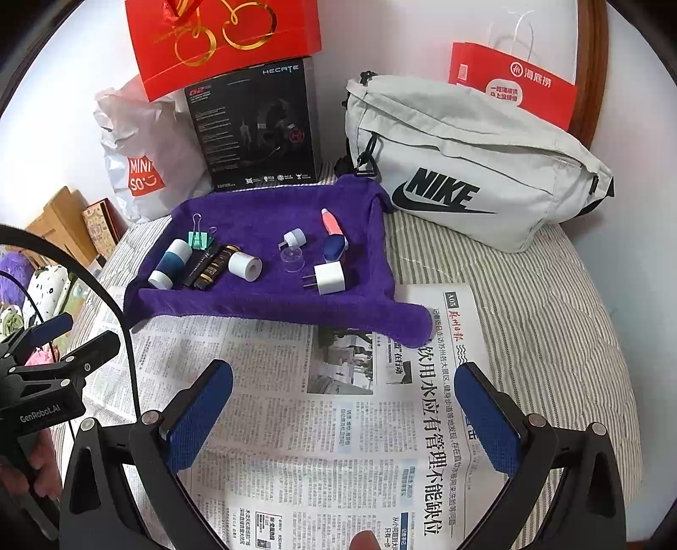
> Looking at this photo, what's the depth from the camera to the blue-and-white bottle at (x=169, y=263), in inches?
Its depth is about 11.5in.
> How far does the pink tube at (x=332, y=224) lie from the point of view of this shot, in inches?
Looks like 13.5in.
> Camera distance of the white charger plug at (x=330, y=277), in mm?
Looks like 268mm.
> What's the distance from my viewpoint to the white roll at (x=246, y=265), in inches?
The white roll at (x=246, y=265) sits about 11.1in away.
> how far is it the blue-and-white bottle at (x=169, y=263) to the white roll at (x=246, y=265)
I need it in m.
It comes to 0.122m.
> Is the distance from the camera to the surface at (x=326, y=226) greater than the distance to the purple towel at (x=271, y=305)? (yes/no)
yes
